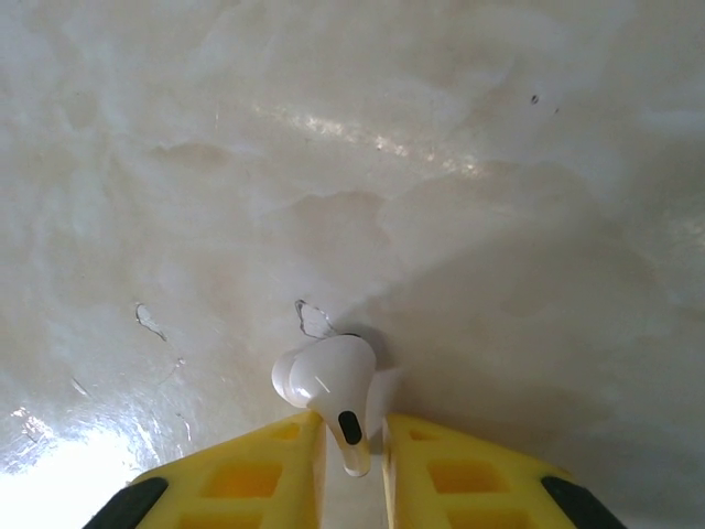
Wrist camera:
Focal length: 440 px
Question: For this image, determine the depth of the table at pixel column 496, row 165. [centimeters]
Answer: 7.3 cm

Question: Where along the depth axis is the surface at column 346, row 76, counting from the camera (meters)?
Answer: 0.080 m

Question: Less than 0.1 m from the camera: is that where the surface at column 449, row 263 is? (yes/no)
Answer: yes

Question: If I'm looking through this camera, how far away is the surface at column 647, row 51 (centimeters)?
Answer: 6.1 cm

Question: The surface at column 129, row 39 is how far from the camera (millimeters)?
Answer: 97 mm

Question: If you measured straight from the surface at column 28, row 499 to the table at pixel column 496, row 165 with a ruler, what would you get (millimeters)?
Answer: 204 mm

